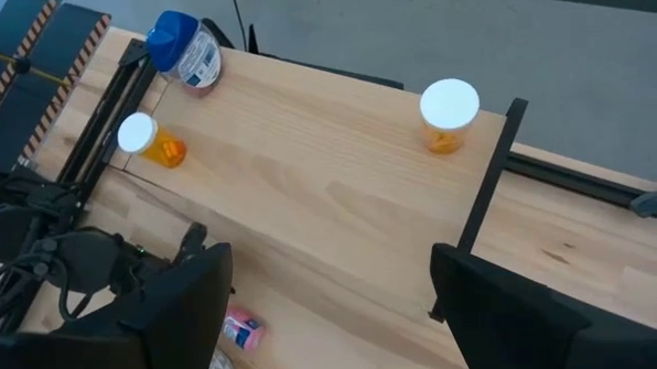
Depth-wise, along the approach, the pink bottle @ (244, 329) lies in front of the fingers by 11.1 in.
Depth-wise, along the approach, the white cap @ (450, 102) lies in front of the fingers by 7.9 in.
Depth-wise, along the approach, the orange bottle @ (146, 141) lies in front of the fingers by 10.8 in.
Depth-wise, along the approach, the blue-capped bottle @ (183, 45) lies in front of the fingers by 12.4 in.
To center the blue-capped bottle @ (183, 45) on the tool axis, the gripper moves 5.4 in to the left and 2.8 in up.
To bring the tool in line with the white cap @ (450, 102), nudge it right.
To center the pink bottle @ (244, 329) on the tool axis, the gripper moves 3.4 in to the left and 10.9 in down.
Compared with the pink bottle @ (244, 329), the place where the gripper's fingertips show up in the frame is higher.
